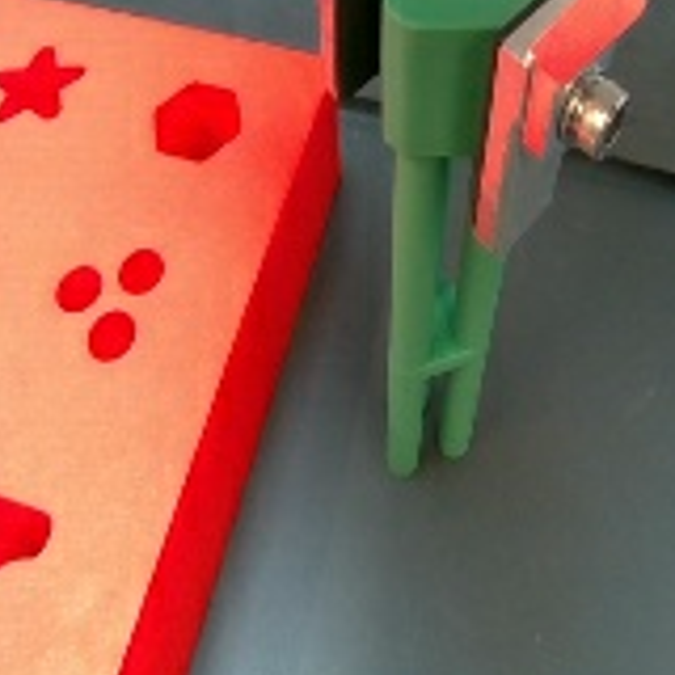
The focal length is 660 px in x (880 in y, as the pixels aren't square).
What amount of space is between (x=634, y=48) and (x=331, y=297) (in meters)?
0.16

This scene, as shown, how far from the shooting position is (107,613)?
0.18 meters

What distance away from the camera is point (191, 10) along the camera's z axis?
338mm

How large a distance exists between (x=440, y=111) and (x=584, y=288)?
6.68 inches

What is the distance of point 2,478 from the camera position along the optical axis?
0.641 feet

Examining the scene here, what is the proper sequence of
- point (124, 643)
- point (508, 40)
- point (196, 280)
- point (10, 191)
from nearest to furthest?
point (508, 40) < point (124, 643) < point (196, 280) < point (10, 191)

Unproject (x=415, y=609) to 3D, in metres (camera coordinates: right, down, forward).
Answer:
(0.026, 0.067, 0.222)

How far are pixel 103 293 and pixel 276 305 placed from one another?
59 mm

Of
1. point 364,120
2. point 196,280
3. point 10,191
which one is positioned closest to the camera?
point 196,280

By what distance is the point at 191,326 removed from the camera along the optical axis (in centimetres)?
21.4

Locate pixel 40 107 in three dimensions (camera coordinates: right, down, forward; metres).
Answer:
(-0.118, -0.069, 0.268)

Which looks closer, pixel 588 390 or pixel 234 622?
pixel 234 622

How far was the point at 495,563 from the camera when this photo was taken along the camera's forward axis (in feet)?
0.74

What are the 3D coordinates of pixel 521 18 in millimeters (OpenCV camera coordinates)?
(34, -45, 119)

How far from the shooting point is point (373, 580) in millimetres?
228

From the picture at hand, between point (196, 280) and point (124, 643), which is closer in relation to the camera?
point (124, 643)

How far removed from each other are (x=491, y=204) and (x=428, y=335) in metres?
0.06

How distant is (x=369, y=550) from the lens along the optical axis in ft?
0.76

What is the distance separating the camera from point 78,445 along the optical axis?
19.8 cm

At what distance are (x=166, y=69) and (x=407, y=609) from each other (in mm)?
183

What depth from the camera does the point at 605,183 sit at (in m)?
0.30

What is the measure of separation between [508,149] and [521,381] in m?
0.15

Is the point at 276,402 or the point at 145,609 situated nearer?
the point at 145,609
